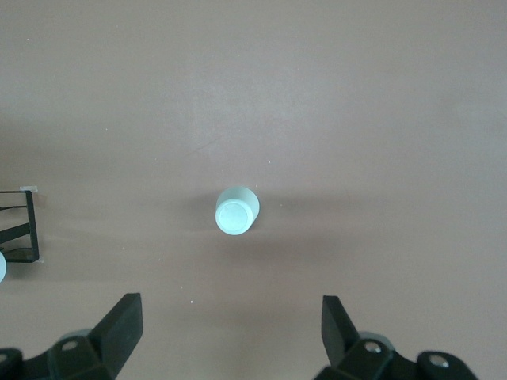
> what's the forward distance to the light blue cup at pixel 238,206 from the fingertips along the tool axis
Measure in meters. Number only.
0.298
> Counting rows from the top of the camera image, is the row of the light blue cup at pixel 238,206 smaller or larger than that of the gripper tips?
smaller
